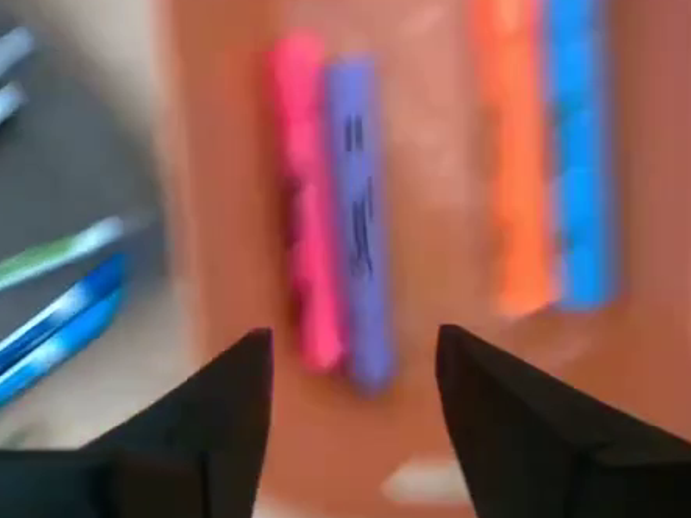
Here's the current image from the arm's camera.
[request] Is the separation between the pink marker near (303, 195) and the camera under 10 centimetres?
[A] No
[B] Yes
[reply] [A] No
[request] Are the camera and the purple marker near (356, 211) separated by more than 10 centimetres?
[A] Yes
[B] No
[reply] [A] Yes
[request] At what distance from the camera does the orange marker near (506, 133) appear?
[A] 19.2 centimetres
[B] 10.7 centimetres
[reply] [A] 19.2 centimetres
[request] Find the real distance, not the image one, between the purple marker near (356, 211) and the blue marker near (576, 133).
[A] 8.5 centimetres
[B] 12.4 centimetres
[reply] [A] 8.5 centimetres
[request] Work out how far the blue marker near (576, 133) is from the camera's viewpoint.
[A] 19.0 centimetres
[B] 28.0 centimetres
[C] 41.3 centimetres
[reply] [A] 19.0 centimetres
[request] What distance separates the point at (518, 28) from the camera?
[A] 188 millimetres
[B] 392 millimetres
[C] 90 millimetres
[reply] [A] 188 millimetres
